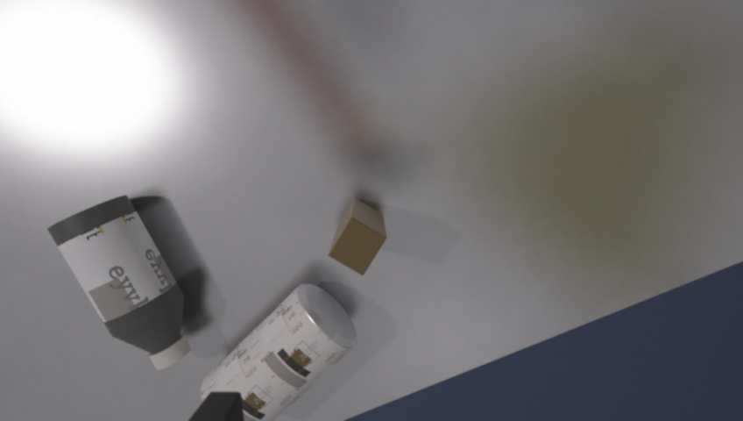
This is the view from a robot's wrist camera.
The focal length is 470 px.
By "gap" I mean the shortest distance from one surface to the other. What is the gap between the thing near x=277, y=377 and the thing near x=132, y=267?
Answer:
Approximately 25 millimeters
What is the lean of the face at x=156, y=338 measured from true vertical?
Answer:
Approximately 52 deg
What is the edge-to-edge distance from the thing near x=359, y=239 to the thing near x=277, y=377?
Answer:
Approximately 47 millimeters
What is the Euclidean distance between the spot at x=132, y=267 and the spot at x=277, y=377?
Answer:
Approximately 137 millimeters
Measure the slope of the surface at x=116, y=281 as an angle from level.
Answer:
Approximately 18 deg
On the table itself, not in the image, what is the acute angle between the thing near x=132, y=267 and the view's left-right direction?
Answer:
Approximately 65 deg
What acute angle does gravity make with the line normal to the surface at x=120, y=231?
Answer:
Approximately 56 deg
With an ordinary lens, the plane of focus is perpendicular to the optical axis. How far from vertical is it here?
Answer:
Approximately 80 deg
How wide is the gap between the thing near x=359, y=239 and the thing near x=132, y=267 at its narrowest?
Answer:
Approximately 136 millimeters
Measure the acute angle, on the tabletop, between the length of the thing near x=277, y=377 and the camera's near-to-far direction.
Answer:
Approximately 47 deg
